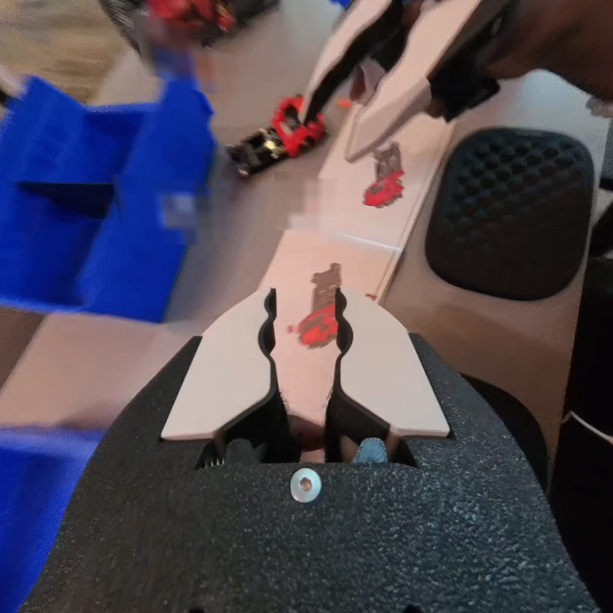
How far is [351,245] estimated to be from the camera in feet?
0.926

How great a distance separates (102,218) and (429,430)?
0.476m

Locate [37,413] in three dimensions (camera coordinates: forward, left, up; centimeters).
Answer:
(30.3, 31.6, -12.6)

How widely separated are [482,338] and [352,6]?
0.267m

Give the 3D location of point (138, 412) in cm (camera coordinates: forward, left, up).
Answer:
(6.8, 4.4, -2.8)

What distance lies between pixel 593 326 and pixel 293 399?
0.265 meters

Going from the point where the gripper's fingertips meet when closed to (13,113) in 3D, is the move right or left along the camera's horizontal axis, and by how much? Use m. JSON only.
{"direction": "left", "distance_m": 0.342}

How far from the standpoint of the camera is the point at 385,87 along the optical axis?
150 millimetres

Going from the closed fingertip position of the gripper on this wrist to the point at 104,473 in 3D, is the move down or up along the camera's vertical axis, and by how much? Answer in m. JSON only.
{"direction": "down", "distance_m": 0.045}

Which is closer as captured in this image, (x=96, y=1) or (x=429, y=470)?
(x=429, y=470)

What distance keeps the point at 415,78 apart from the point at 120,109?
1.291 feet

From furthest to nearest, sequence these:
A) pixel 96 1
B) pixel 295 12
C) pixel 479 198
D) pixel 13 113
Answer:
1. pixel 96 1
2. pixel 295 12
3. pixel 13 113
4. pixel 479 198

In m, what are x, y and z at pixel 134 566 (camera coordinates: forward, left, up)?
(0.041, 0.027, -0.041)

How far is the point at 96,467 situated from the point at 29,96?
19.02 inches

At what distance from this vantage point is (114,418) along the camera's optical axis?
282mm

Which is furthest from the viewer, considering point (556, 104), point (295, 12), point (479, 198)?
point (295, 12)

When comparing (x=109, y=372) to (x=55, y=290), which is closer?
(x=109, y=372)

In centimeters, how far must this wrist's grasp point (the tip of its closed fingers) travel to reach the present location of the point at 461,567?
11.8

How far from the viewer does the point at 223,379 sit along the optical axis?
7.7cm

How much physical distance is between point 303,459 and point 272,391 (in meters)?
0.197

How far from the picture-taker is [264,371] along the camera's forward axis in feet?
0.259

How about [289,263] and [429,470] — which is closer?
[429,470]

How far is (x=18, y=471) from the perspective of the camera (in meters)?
0.270

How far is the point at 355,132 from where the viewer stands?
0.527 ft

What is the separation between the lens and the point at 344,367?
8.0 cm

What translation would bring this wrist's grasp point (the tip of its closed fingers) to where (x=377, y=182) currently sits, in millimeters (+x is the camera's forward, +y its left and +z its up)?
(154, -83, 135)

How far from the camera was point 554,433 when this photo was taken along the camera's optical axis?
201mm
